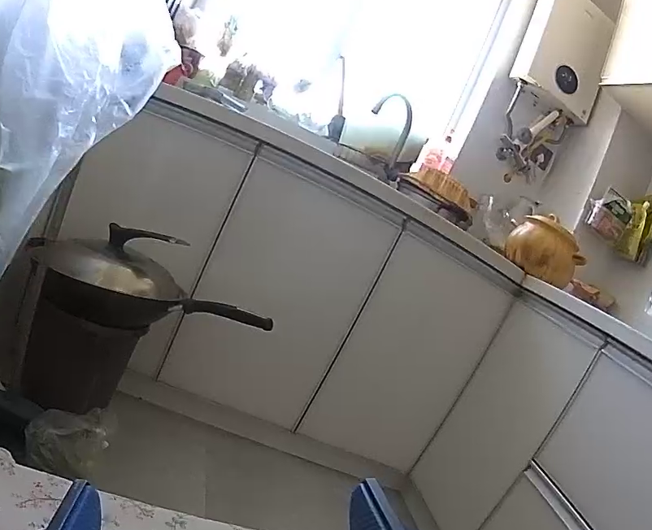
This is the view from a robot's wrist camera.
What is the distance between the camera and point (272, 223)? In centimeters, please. 118.6cm.
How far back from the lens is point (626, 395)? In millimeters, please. 878mm.
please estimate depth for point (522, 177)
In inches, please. 74.4in.
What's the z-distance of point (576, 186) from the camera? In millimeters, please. 1706mm.
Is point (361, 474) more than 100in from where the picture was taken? No.
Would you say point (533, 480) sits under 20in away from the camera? No.
